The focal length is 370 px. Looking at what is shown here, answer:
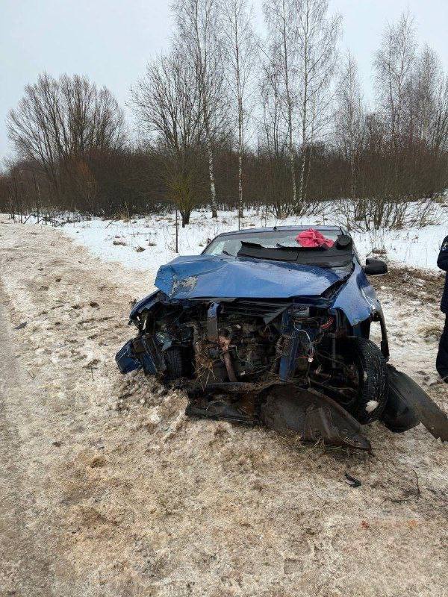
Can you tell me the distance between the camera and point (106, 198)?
77.3 feet

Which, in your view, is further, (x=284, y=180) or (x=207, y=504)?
(x=284, y=180)

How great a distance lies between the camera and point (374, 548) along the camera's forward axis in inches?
73.7

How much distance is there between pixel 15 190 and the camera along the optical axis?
25.6 meters

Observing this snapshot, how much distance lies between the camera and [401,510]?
2102 millimetres

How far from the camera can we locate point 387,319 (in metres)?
5.43

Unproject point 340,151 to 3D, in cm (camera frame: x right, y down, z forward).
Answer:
(554, -695, 1745)

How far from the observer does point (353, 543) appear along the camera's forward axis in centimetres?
191

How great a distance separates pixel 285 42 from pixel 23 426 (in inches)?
757

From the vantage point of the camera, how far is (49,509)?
2.20 meters

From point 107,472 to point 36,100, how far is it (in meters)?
37.3

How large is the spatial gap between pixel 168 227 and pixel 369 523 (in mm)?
15144

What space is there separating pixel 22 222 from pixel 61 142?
12696mm

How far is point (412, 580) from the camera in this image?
1.71m

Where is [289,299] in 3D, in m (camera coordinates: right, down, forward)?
(0.48, 0.01, 2.69)

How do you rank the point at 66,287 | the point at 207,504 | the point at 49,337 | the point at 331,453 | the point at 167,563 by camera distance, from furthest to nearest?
the point at 66,287, the point at 49,337, the point at 331,453, the point at 207,504, the point at 167,563

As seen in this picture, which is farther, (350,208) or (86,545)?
(350,208)

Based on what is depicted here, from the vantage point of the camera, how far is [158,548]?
1930mm

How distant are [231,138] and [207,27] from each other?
202 inches

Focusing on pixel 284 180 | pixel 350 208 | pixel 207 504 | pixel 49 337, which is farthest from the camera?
pixel 284 180

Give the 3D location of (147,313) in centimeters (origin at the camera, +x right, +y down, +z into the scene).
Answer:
(-72, 14, 348)

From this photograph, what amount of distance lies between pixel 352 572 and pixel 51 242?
14607mm

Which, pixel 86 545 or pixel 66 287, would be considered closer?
pixel 86 545
